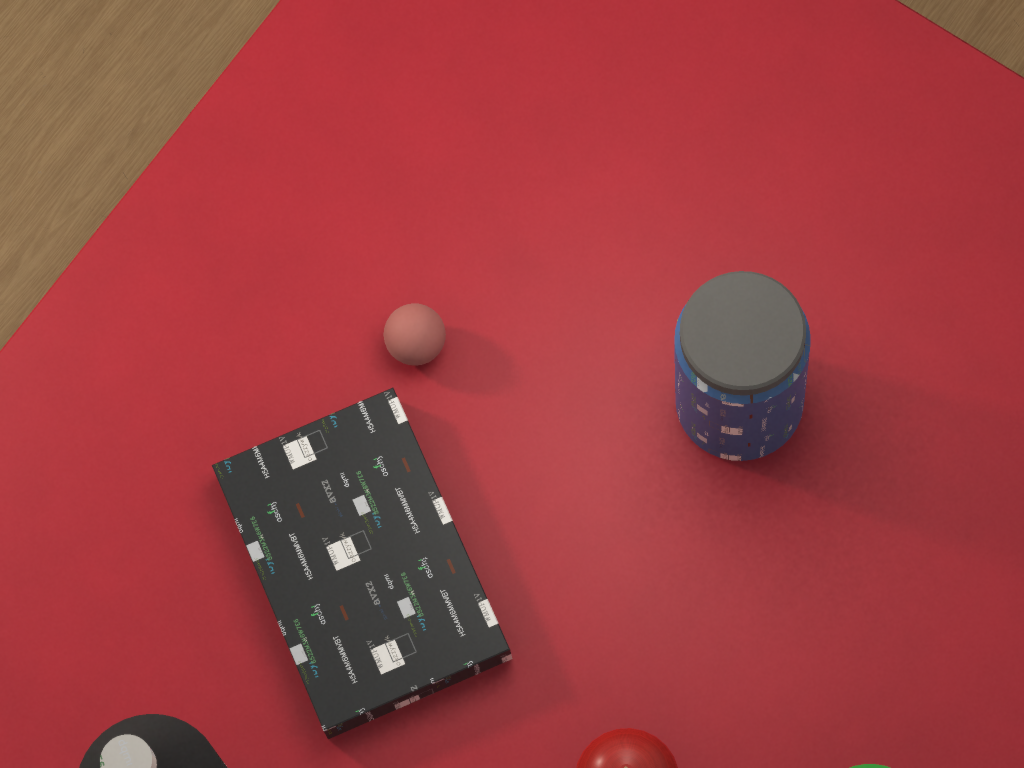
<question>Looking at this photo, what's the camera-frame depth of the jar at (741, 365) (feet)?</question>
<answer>around 6.5 ft</answer>
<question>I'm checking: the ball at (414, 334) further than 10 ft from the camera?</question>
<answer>no</answer>
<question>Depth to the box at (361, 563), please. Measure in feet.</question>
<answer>around 6.8 ft</answer>
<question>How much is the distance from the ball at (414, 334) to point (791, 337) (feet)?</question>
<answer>around 0.9 ft</answer>
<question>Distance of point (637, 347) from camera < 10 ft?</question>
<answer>yes</answer>
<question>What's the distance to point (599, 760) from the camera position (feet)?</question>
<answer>around 6.5 ft</answer>
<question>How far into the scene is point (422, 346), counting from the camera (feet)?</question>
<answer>around 6.9 ft</answer>
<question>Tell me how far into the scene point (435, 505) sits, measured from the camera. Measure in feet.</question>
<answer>around 6.8 ft</answer>
